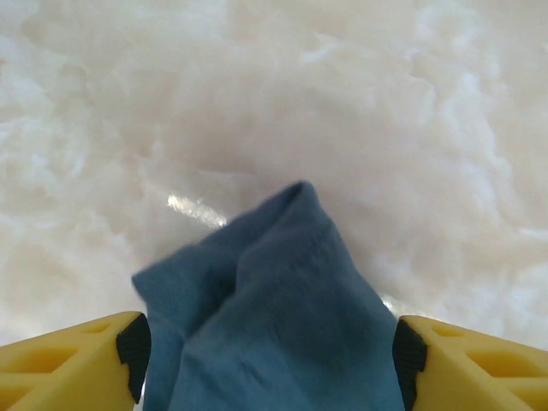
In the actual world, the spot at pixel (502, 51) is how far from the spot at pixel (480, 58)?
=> about 1.0 centimetres
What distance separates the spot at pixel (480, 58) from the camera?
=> about 14.0 centimetres
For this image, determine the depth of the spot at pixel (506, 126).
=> about 14.0 centimetres
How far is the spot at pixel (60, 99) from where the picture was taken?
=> about 13.9 centimetres
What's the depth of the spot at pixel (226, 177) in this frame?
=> about 13.9 centimetres
